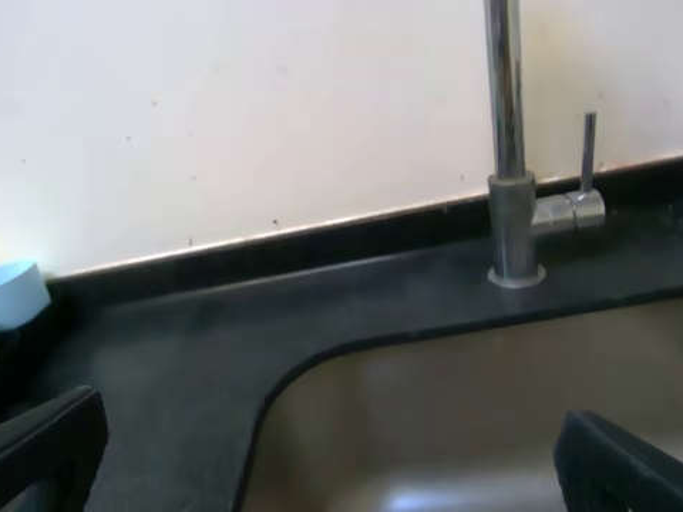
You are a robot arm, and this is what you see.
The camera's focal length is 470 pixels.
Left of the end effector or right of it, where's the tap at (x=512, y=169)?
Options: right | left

right

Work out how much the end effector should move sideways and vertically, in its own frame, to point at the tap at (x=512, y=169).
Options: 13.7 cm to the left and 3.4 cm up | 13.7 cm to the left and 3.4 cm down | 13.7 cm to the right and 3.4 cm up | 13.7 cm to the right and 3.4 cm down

13.7 cm to the right and 3.4 cm down

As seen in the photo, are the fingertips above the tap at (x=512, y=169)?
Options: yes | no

no

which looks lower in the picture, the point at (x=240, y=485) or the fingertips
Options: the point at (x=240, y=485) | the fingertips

the point at (x=240, y=485)

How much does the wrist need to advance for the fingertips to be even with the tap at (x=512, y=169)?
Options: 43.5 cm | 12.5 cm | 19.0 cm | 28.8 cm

28.8 cm

